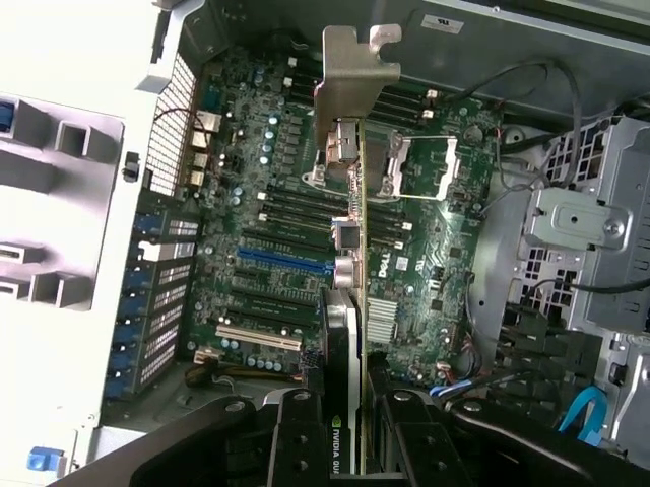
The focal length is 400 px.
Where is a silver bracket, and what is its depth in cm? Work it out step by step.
Pixel: (565, 218)
Edges: (528, 213), (629, 227)
Apparent span = sqrt((629 - 528)^2 + (227 - 213)^2) = 102 px
Real span: about 9.3 cm
Distance = focal length * real span / apparent span = 400 * 9.3 / 102 = 36.5 cm
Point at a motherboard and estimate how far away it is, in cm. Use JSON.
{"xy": [265, 192], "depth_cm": 40.8}
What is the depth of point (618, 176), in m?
0.351
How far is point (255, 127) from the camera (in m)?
0.408
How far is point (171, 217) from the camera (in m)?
0.313
